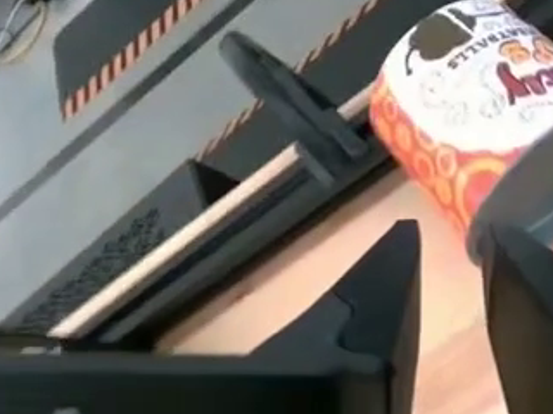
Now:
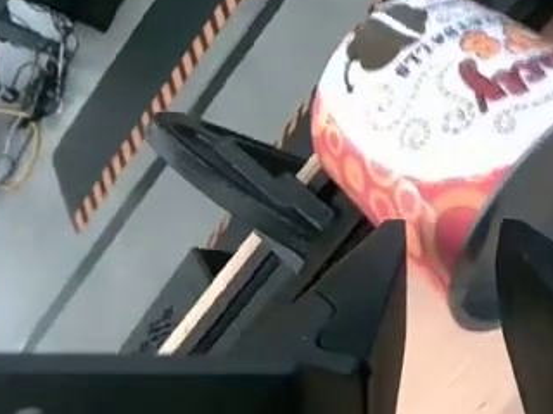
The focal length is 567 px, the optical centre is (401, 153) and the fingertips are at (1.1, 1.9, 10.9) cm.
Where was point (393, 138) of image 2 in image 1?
[439, 115]
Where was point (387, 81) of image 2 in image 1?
[440, 71]
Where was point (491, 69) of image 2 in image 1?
[521, 73]
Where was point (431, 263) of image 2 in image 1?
[456, 208]
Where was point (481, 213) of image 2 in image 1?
[500, 178]
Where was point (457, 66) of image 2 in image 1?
[495, 66]
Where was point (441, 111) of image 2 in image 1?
[479, 99]
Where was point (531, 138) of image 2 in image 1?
[545, 128]
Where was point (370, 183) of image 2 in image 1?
[416, 146]
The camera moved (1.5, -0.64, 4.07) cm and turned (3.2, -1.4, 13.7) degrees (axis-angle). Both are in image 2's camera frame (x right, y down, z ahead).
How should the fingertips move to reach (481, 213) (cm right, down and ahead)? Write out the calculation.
Same point in image 1: (500, 178)
Lens distortion: small
Without the rotation = (500, 178) rotated by (-3.2, 1.4, -13.7) degrees = (521, 184)
Shift in x = 521 − 481 = 40 px
Pixels from centre = 521 − 401 = 120 px
Depth = (focal length × move right − pixels from centre × move ahead) ÷ shift = (567 × 1.5 − 120 × 4.07) ÷ 40 = (850.5 − 488.4) ÷ 40 = 362.1 ÷ 40 = 9.1 cm
Right of the camera = (x − centre x) × depth ÷ focal length = (481 − 401) × 9.1 ÷ 567 = 1.3 cm
Down from the camera = (y − centre y) × depth ÷ focal length = (213 − 153) × 9.1 ÷ 567 = 1.0 cm
From the fingertips = (right, down, depth) − fingertips = (1.3, 1.0, 9.1) − (1.1, 1.9, 10.9) = (0.2, -0.9, -1.8) cm
Would closing now pinch that exact spot? maybe
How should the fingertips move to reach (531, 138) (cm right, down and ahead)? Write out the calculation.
Same point in image 1: (545, 128)
Lens distortion: small
Without the rotation = (545, 128) rotated by (-3.2, 1.4, -13.7) degrees = (553, 124)
Shift in x = 553 − 531 = 22 px
Pixels from centre = 553 − 401 = 152 px
Depth = (focal length × move right − pixels from centre × move ahead) ÷ shift = (567 × 1.5 − 152 × 4.07) ÷ 22 = (850.5 − 618.64) ÷ 22 = 231.86 ÷ 22 = 10.5 cm
Right of the camera = (x − centre x) × depth ÷ focal length = (531 − 401) × 10.5 ÷ 567 = 2.4 cm
Down from the camera = (y − centre y) × depth ÷ focal length = (138 − 153) × 10.5 ÷ 567 = -0.3 cm
From the fingertips = (right, down, depth) − fingertips = (2.4, -0.3, 10.5) − (1.1, 1.9, 10.9) = (1.3, -2.2, -0.4) cm
Would closing now pinch that exact spot? no
